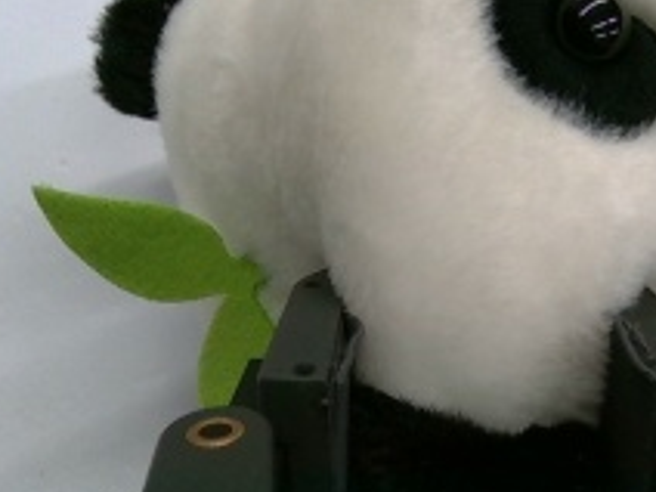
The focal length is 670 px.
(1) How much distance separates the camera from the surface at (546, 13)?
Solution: About 8 centimeters.
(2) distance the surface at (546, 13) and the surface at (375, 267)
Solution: About 4 centimeters.
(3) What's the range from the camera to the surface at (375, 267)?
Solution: About 9 centimeters.
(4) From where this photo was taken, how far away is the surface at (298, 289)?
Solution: About 10 centimeters.
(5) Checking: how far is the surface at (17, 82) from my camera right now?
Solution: About 19 centimeters.
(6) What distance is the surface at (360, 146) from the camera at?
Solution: About 8 centimeters.
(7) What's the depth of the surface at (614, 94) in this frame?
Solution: About 8 centimeters.
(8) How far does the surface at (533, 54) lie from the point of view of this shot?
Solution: About 8 centimeters.
